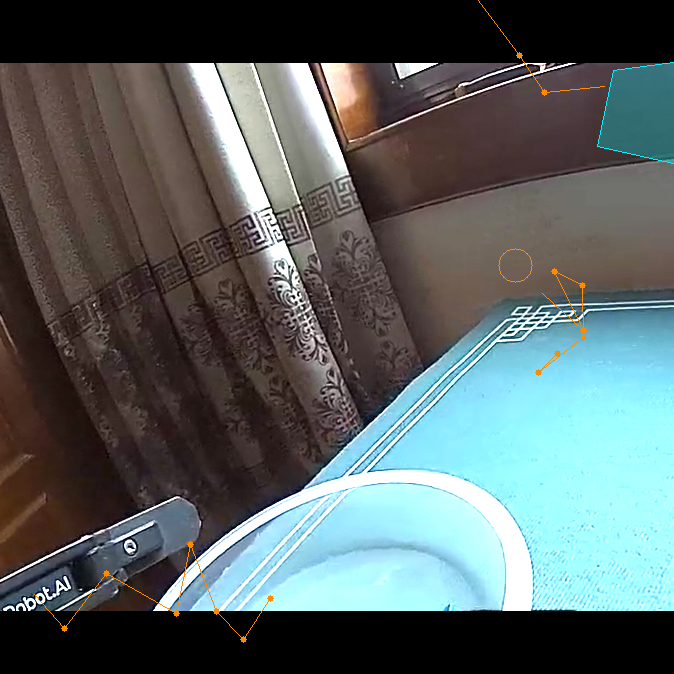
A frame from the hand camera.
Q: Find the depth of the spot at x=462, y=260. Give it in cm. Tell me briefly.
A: That's 71.4 cm.
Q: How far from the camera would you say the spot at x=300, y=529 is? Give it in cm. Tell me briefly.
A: Looks like 34.6 cm.
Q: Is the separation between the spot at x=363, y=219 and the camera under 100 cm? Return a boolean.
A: True
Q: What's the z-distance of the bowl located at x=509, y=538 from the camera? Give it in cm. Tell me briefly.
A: It's about 23.4 cm away.
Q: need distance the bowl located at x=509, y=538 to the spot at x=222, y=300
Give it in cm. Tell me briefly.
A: ~65.3 cm
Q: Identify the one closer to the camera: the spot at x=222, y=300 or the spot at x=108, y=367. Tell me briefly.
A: The spot at x=222, y=300.
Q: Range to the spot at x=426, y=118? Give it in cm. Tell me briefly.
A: 66.1 cm, roughly.
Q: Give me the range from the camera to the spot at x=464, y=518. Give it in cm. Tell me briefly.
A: Depth: 27.5 cm.
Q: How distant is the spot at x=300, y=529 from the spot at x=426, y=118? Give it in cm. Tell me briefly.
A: It comes to 49.9 cm.
